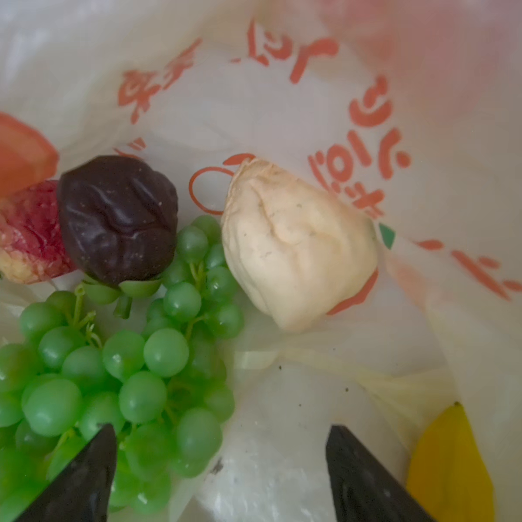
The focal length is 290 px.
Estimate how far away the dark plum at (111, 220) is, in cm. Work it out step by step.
Physical size ≈ 5.4 cm
Endpoints: (59, 225), (177, 214)
Size in the image = √((177 - 59)² + (225 - 214)²) = 119 px
Depth = focal length · physical size / size in the image = 290 · 5.4 / 119 = 13.2 cm
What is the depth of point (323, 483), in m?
0.147
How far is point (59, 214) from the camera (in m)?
0.137
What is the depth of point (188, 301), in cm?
14.2
